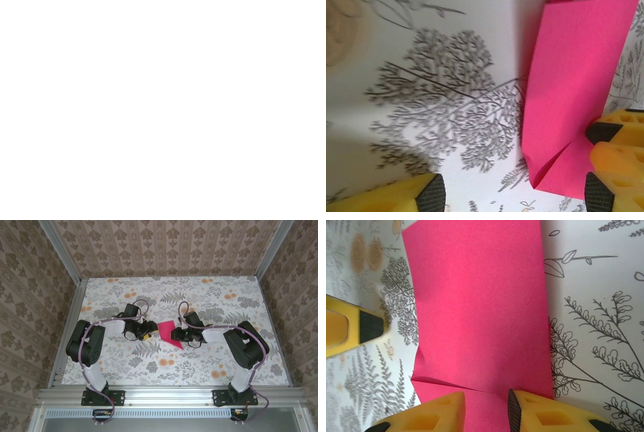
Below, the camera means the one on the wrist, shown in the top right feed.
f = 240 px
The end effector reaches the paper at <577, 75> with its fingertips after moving 0.036 metres to the right, 0.021 metres up and 0.061 metres forward.
